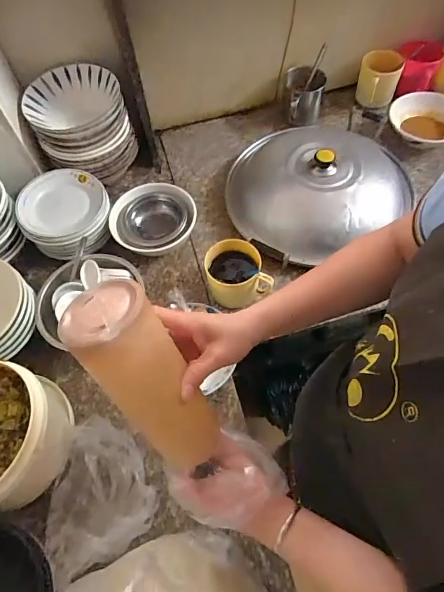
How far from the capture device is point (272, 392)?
3.717 ft

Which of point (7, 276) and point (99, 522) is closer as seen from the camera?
point (99, 522)

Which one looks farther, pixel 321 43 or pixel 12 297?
pixel 321 43

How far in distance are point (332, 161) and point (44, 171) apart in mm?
587

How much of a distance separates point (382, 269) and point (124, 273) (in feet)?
1.524

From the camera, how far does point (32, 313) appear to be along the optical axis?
690mm

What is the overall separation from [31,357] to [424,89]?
1.087 metres

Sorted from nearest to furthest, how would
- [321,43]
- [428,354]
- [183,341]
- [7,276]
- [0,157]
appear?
[428,354] < [183,341] < [7,276] < [0,157] < [321,43]

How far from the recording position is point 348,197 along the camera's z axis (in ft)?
2.475

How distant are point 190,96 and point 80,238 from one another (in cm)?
70.8

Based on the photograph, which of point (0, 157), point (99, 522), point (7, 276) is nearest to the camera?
point (99, 522)

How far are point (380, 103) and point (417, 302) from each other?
85.8 cm

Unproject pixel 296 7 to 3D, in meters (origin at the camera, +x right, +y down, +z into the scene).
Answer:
(0.189, -0.732, 0.994)

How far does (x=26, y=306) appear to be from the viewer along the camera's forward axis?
2.270ft

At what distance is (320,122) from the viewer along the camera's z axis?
0.972 m

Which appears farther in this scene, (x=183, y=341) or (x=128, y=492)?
(x=128, y=492)

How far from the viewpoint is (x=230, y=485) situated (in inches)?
17.54

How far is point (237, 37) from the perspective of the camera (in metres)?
1.036

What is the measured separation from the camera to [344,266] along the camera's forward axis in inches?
17.22

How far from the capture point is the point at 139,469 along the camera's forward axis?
61.5 cm

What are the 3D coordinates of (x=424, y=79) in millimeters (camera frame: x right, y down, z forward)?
(500, -535, 969)

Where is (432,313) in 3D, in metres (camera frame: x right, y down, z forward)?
(0.161, 0.013, 0.301)

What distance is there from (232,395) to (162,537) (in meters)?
0.229
